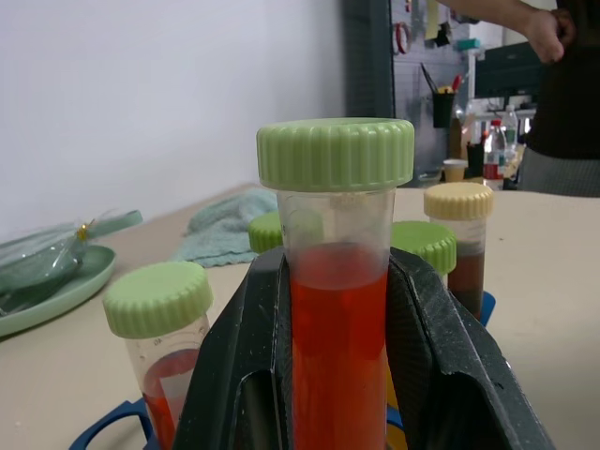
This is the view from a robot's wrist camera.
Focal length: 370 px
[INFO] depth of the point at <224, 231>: 0.50m
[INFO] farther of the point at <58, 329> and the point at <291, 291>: the point at <58, 329>
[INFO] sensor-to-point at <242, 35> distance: 0.80m
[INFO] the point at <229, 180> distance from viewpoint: 0.81m
